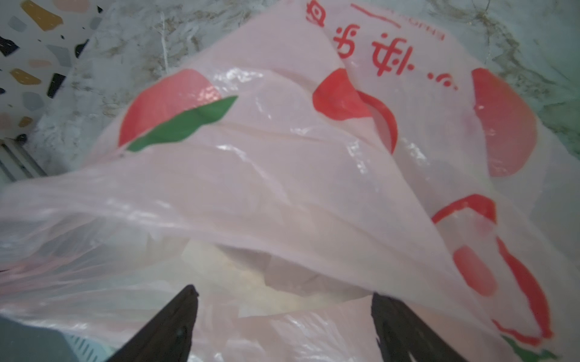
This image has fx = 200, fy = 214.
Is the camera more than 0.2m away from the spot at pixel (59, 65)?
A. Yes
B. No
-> A. Yes
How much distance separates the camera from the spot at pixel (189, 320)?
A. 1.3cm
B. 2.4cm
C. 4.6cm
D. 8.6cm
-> D. 8.6cm
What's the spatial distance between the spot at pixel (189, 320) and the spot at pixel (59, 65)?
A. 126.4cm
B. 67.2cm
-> B. 67.2cm
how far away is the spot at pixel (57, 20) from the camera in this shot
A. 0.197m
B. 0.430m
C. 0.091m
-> B. 0.430m
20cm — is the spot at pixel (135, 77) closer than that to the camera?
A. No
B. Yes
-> A. No
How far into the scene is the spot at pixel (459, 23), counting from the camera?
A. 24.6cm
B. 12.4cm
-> A. 24.6cm
